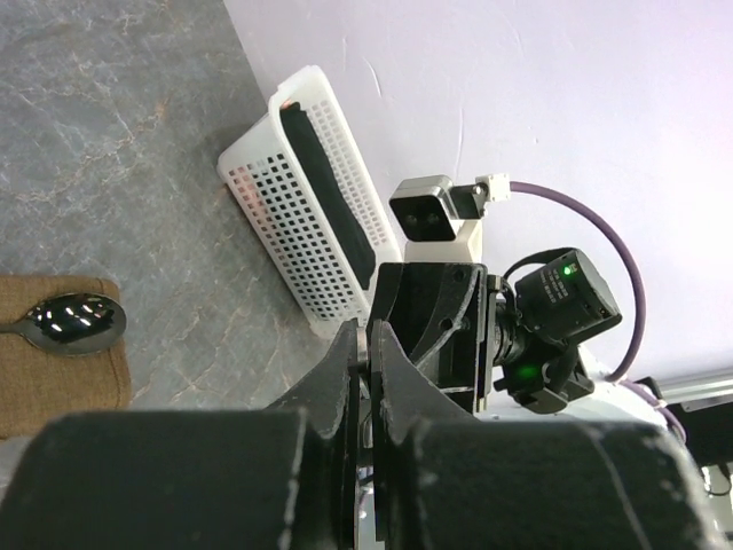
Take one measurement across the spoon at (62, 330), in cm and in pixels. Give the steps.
Actual size ≈ 3.5 cm
Opposite edges: (62, 295), (62, 354)
Apparent size = 354 - 295 = 59 px
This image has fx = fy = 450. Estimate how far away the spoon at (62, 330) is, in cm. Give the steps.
Depth = focal length · actual size / apparent size = 450 · 3.5 / 59 = 26.7 cm
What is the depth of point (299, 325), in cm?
59.1
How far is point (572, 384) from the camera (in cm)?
38.2
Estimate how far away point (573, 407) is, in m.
0.43
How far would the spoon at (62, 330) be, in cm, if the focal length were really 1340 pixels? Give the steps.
Depth = focal length · actual size / apparent size = 1340 · 3.5 / 59 = 79.5 cm
